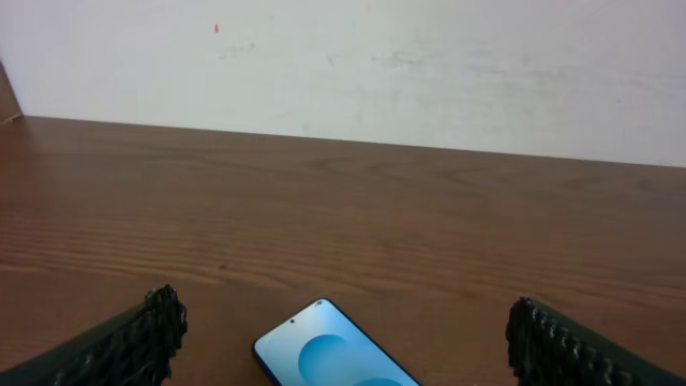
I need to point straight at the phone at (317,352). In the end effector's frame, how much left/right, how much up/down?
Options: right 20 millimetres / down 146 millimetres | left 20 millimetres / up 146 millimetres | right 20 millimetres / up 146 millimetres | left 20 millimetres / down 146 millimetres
left 20 millimetres / down 146 millimetres
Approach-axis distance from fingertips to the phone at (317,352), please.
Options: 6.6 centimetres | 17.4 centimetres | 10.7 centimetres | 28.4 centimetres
10.7 centimetres
